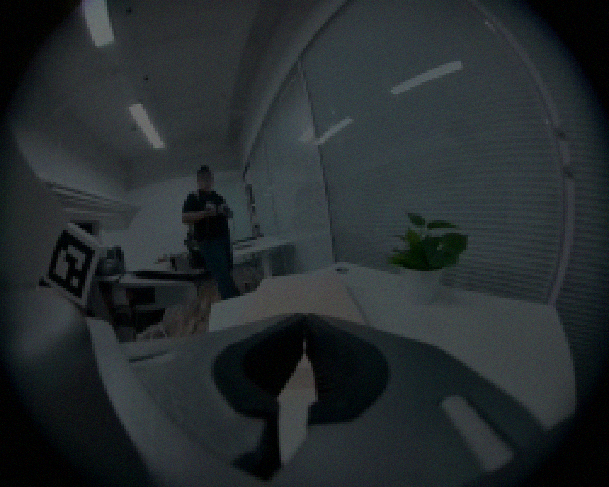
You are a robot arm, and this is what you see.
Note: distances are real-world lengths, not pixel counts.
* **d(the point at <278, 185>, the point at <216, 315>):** 148 cm.
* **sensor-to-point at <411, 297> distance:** 29 cm.
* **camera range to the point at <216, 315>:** 37 cm.
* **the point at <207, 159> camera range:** 285 cm.
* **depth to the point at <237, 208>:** 331 cm.
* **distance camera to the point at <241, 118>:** 247 cm.
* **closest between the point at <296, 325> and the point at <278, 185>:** The point at <296, 325>.
